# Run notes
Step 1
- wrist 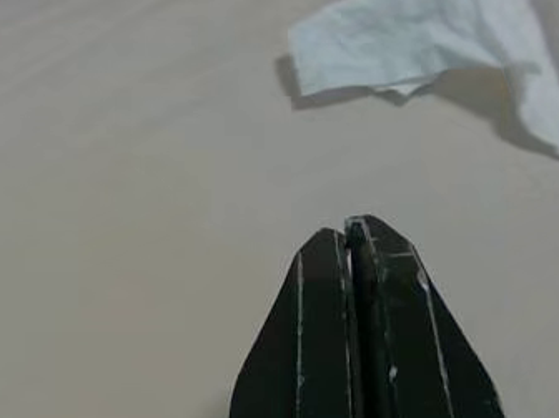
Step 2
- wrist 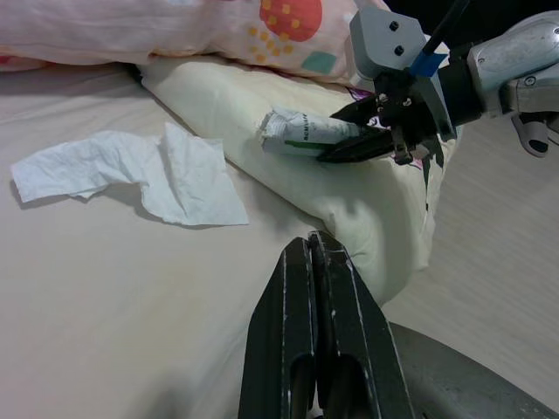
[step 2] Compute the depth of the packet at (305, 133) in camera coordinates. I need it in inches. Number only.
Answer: 12.0
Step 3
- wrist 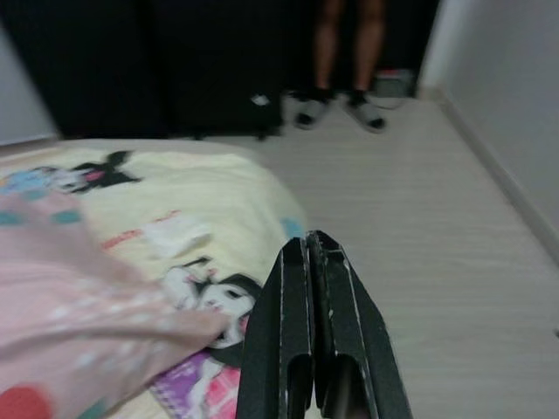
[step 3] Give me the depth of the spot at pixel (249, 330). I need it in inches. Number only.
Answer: 3.0
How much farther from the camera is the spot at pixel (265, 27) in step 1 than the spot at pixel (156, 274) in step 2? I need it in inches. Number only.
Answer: 1.5
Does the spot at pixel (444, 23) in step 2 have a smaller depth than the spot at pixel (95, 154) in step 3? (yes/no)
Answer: yes
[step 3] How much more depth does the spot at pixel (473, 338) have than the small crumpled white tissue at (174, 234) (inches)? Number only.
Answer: 13.2
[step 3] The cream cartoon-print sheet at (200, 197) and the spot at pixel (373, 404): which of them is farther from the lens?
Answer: cream cartoon-print sheet at (200, 197)
